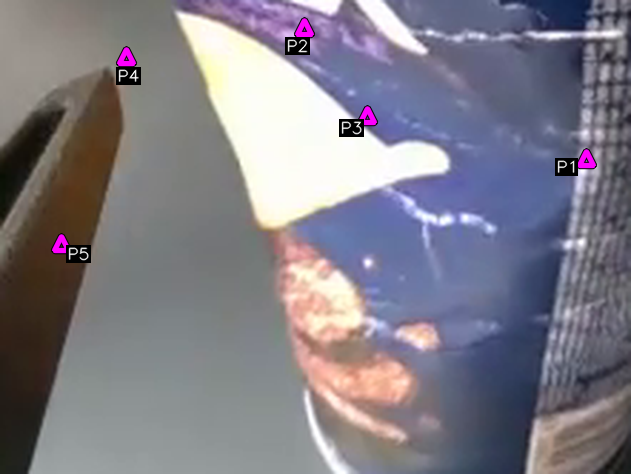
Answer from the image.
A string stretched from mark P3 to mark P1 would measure 2.3 centimeters.
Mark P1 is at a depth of 9.4 centimeters.
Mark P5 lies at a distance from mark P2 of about 3.8 centimeters.
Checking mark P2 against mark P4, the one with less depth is mark P2.
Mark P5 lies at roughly 10.6 centimeters from the camera.
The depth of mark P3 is 9.5 centimeters.
